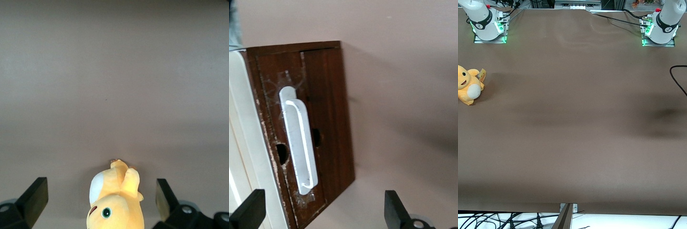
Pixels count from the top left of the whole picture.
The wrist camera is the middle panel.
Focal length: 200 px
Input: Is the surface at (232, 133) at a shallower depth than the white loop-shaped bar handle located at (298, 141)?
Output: Yes
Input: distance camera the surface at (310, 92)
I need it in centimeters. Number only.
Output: 36.9
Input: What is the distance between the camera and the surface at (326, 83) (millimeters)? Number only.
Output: 400
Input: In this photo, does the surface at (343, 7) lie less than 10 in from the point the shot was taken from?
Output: No
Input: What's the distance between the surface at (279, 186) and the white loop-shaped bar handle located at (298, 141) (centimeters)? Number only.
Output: 8.3
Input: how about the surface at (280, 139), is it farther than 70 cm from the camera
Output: No
